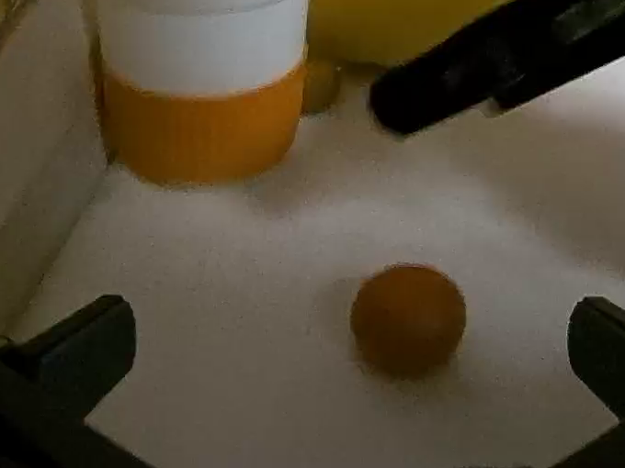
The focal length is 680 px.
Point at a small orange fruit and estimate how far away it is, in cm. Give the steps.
Location: (409, 314)
Opposite edges: (351, 321), (465, 321)
Size in the image = 465 − 351 = 114 px
True size ≈ 3.2 cm
Depth = focal length × true size / size in the image = 680 × 3.2 / 114 = 19.1 cm
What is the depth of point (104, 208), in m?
0.233
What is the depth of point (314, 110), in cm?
29.7
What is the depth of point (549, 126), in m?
0.305
